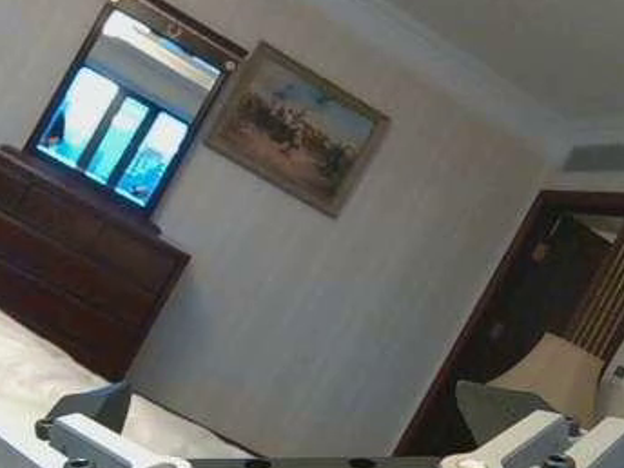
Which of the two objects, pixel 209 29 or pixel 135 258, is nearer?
pixel 135 258

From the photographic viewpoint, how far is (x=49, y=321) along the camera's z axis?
300.3 centimetres

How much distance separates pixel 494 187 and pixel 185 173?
65.90 inches

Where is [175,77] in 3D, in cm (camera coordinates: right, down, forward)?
(-67.7, -77.4, 348.0)

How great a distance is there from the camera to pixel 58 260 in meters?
2.985

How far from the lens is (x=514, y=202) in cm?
401.1

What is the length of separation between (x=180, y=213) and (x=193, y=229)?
0.105m

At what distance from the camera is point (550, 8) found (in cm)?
295.3

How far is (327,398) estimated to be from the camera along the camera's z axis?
3.833 metres

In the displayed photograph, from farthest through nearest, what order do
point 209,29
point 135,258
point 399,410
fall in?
point 399,410 > point 209,29 > point 135,258

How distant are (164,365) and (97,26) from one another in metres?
1.711

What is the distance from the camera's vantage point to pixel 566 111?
3.879 meters

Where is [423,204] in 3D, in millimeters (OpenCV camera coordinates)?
(590, -161, 3882)

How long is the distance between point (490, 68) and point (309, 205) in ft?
3.923

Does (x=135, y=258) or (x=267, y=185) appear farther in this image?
(x=267, y=185)

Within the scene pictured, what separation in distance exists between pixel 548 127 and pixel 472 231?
2.295ft

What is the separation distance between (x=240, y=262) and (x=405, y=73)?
1313 mm

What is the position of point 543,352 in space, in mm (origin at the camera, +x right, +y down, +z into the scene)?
(845, 437, 2695)

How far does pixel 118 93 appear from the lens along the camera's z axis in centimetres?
342.3

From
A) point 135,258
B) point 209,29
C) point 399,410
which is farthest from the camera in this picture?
point 399,410

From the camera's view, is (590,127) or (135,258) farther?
(590,127)

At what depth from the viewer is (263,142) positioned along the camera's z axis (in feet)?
11.934

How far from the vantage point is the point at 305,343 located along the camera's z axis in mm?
3783
